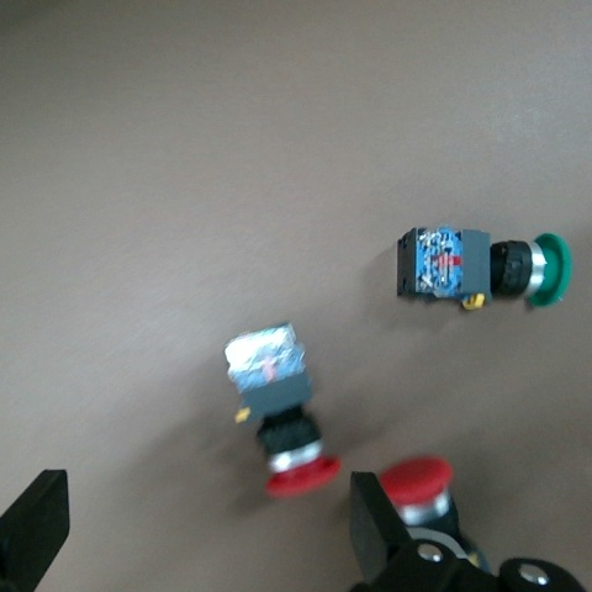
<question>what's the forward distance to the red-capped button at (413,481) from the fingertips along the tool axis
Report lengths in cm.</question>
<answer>6.6</answer>
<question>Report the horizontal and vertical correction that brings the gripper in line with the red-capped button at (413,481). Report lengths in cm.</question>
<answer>right by 9.5, down by 3.2</answer>
